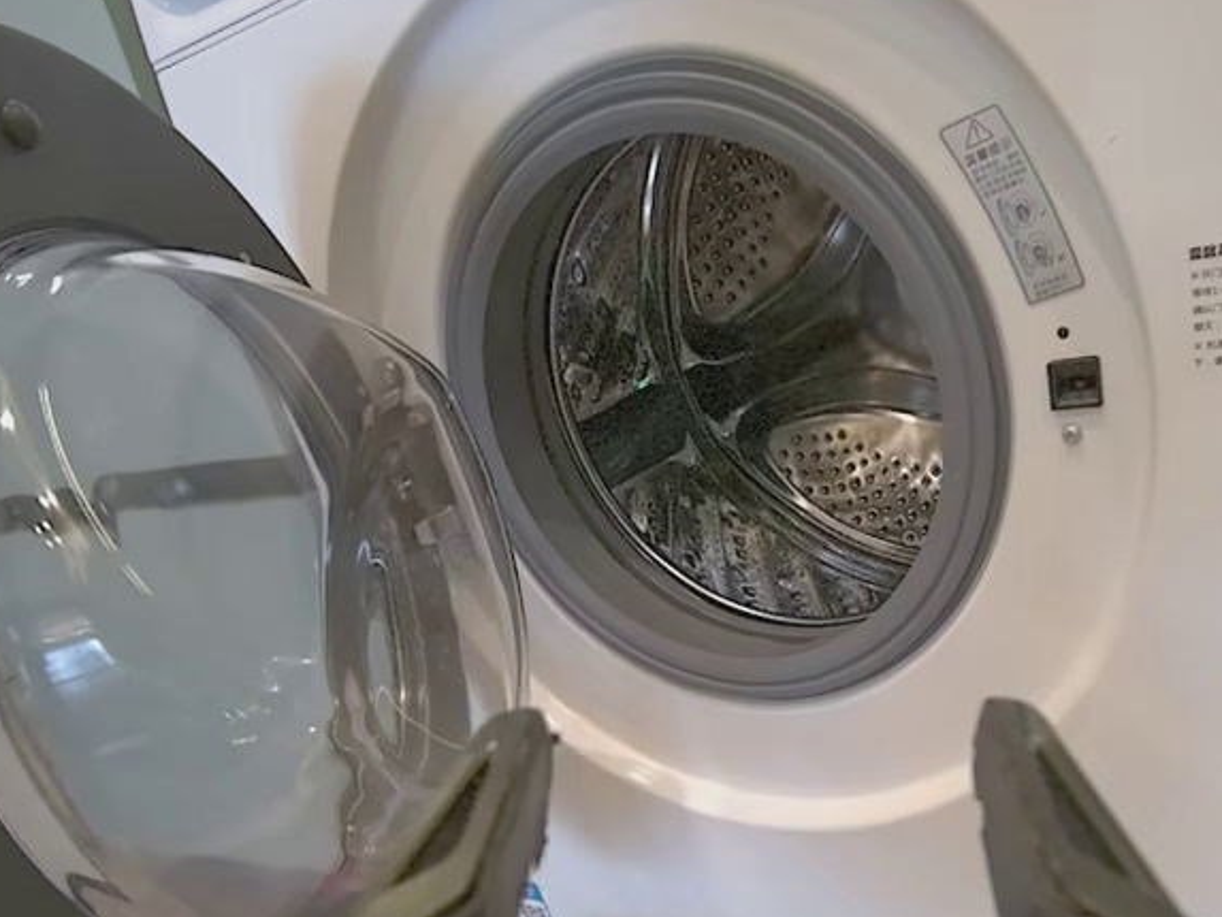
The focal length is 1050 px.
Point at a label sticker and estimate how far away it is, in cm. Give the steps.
Location: (977, 137)
Edges: (969, 116), (1061, 292)
Size in pixels = sqrt((1061 - 969)^2 + (292 - 116)^2) = 199 px
Real size: about 8.1 cm
Depth = focal length * real size / size in pixels = 1050 * 8.1 / 199 = 42.7 cm
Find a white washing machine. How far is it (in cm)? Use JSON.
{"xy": [779, 111], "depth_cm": 45.3}
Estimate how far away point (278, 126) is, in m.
0.570
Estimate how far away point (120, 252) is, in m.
0.340
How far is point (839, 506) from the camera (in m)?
0.808
